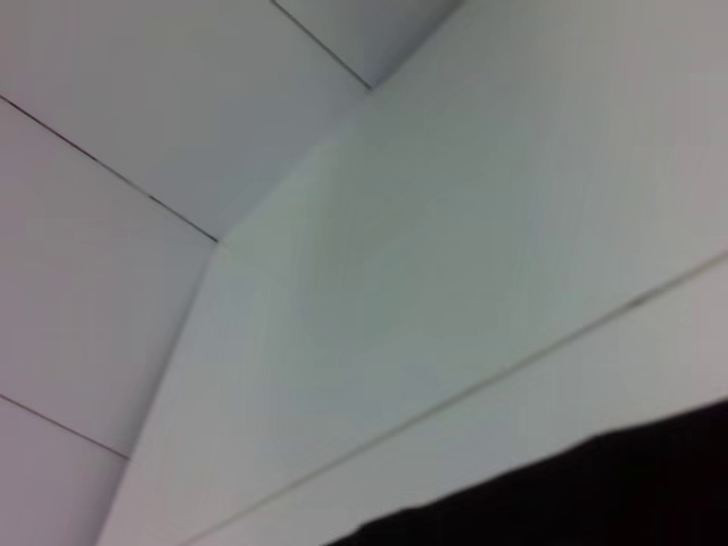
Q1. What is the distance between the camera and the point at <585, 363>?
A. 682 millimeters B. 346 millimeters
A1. B. 346 millimeters

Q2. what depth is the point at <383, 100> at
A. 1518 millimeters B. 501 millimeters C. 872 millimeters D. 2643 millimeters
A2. C. 872 millimeters

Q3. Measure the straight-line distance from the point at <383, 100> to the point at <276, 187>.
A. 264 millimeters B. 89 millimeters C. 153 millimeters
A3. A. 264 millimeters

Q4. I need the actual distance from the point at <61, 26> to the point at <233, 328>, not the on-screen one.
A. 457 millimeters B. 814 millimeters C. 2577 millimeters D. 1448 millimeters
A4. A. 457 millimeters

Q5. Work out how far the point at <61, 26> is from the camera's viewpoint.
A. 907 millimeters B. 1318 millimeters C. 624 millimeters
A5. A. 907 millimeters

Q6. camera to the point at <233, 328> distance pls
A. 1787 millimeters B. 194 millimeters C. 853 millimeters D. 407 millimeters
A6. C. 853 millimeters

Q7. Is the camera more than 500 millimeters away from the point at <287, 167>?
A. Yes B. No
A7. A. Yes

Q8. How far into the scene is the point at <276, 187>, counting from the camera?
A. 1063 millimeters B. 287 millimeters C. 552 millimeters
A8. A. 1063 millimeters

